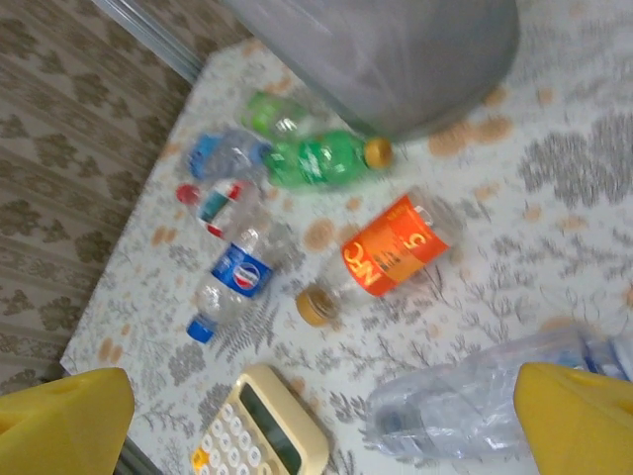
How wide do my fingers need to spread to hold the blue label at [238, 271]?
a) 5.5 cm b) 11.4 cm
a
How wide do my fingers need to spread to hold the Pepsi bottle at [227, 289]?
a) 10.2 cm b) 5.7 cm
b
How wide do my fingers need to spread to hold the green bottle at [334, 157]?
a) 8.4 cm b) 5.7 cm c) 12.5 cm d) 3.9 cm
b
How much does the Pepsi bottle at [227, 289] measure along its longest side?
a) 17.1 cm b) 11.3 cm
a
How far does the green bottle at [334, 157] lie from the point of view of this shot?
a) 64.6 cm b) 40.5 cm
b
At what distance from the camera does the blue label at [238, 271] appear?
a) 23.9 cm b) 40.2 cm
b
